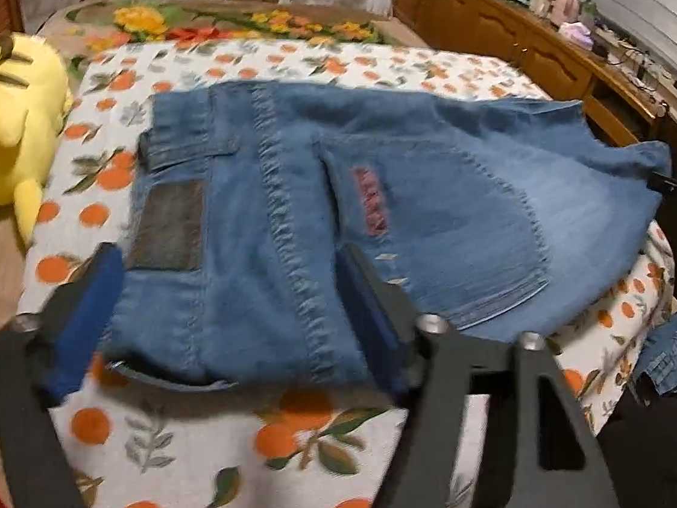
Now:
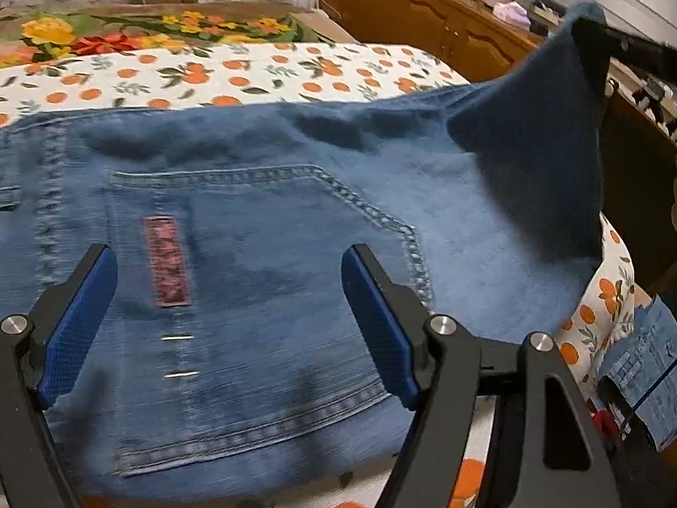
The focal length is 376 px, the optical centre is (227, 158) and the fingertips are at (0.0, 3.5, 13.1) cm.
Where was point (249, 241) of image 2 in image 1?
[424, 190]
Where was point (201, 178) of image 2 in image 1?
[382, 143]
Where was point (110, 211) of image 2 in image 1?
[327, 160]
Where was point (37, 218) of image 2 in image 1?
[261, 163]
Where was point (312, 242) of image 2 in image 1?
[464, 195]
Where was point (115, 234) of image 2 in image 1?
[335, 178]
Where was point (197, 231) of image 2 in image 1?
[389, 181]
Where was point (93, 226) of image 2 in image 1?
[312, 171]
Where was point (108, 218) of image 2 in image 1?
[326, 165]
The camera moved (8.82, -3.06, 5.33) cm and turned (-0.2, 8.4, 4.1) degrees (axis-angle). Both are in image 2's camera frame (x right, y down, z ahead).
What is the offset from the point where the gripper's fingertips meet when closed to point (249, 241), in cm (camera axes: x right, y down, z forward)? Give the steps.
In image 1: (424, 190)
Lens distortion: too large to triangulate
Depth by eye ≈ 19.2 cm
Right of the camera = (x - centre x) × depth / focal length = (249 - 227) × 19.2 / 376 = 1.1 cm
Down from the camera = (y - centre y) × depth / focal length = (241 - 158) × 19.2 / 376 = 4.2 cm
Offset = (right, down, depth) - fingertips = (1.1, 4.2, 19.2) - (0.0, 3.5, 13.1) = (1.1, 0.7, 6.1) cm
Would the fingertips close on that exact spot? no
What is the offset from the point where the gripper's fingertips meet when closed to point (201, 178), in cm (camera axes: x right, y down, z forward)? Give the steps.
In image 1: (382, 143)
Lens distortion: too large to triangulate
Depth by eye ≈ 21.6 cm
Right of the camera = (x - centre x) × depth / focal length = (201 - 227) × 21.6 / 376 = -1.5 cm
Down from the camera = (y - centre y) × depth / focal length = (178 - 158) × 21.6 / 376 = 1.1 cm
Offset = (right, down, depth) - fingertips = (-1.5, 1.1, 21.6) - (0.0, 3.5, 13.1) = (-1.5, -2.4, 8.5) cm
Would the fingertips close on that exact spot? no
